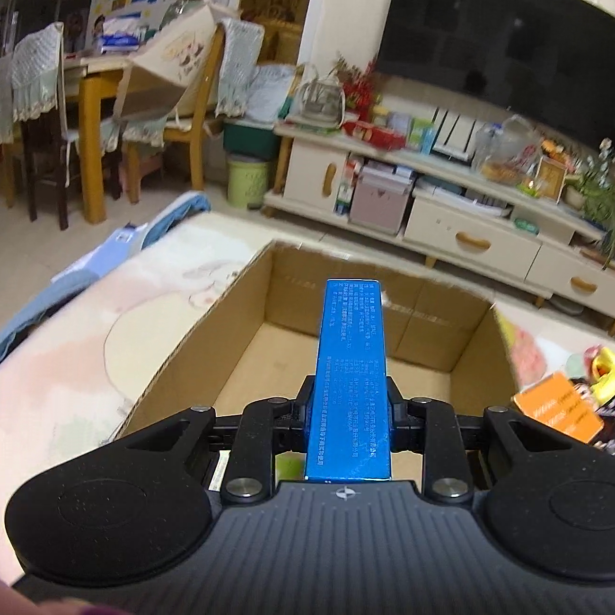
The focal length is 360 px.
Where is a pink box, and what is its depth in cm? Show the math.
Pixel: (380, 199)
Endpoints: (354, 192), (405, 208)
Size in pixels = sqrt((405 - 354)**2 + (208 - 192)**2) = 53 px
True size ~ 18.3 cm
Depth = focal length * true size / size in pixels = 360 * 18.3 / 53 = 124.3 cm
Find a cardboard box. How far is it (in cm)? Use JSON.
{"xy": [251, 349], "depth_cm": 27.6}
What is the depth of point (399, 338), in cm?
29.0
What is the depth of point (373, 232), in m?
1.244
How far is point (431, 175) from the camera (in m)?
1.159
